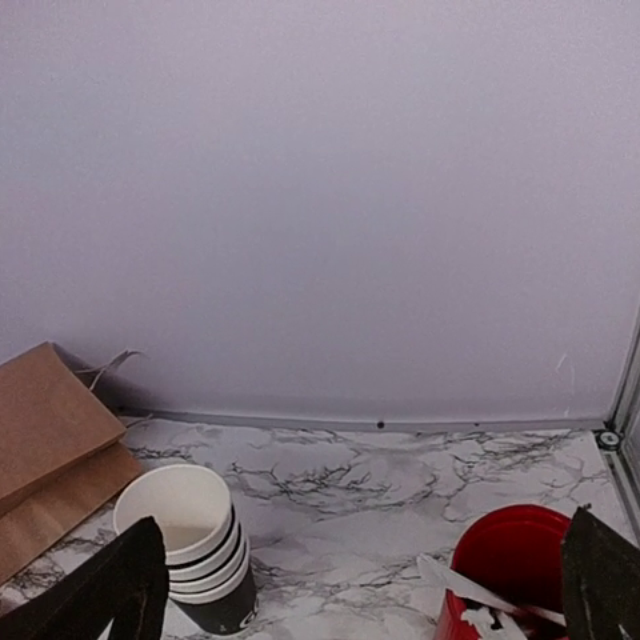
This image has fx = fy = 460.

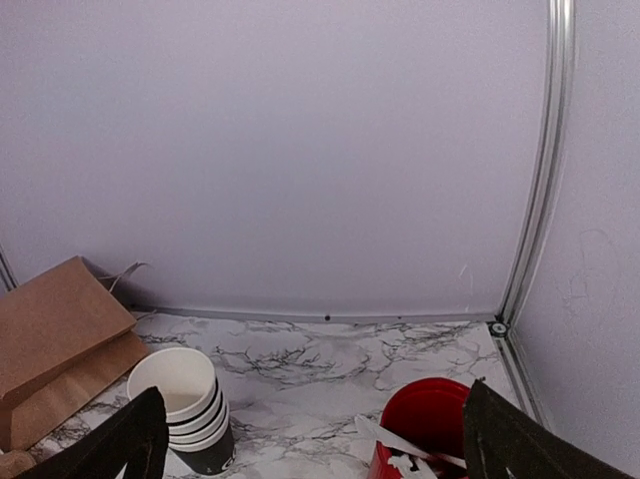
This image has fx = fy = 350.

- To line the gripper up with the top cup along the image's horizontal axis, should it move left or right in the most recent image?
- left
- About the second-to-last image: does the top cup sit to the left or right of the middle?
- left
